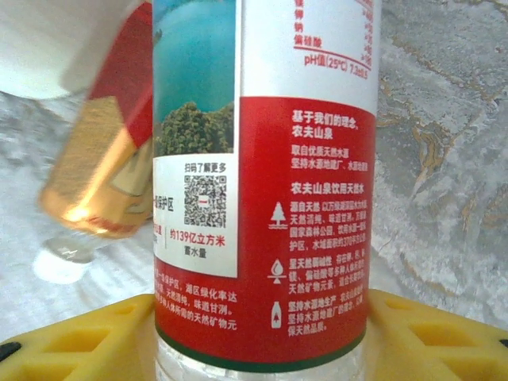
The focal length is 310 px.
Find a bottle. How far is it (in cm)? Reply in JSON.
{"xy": [265, 85], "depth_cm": 5.9}
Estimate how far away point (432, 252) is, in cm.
19.0
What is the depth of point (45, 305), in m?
0.246
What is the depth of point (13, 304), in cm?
25.3
